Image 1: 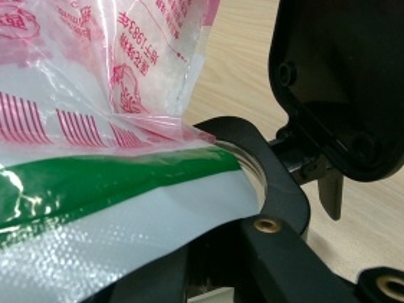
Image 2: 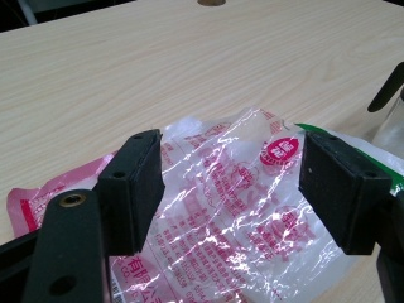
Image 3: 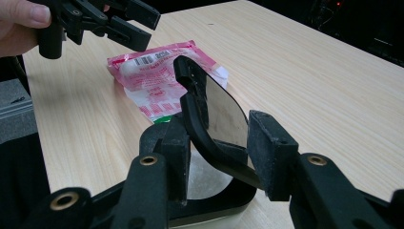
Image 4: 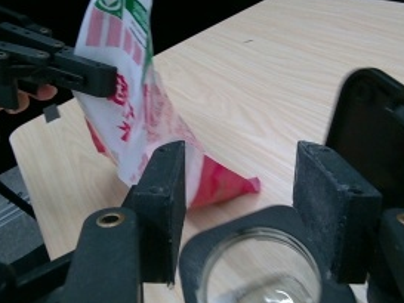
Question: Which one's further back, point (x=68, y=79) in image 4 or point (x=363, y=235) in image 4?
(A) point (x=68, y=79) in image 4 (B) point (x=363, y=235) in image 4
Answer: A

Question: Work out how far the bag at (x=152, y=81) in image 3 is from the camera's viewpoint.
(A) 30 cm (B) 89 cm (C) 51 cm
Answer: A

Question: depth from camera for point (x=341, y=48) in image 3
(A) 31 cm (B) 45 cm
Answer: B

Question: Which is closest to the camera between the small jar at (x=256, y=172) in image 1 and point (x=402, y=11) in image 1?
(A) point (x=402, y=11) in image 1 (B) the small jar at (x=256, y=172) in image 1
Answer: A

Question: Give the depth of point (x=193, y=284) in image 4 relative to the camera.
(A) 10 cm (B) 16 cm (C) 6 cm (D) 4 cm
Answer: B

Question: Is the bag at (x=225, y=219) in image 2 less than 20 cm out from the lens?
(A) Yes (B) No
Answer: A

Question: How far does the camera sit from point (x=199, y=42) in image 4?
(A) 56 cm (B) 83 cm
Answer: A

